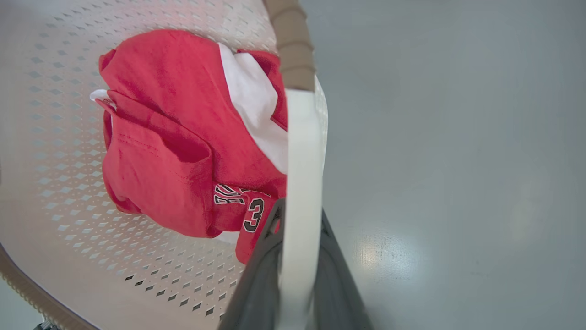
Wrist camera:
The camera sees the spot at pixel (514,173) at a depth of 12 in.
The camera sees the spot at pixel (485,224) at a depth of 13 in.
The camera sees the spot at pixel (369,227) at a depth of 14 in.
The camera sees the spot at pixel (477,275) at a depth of 13 in.
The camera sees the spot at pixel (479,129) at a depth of 12 in.
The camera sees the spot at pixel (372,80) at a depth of 14 in.
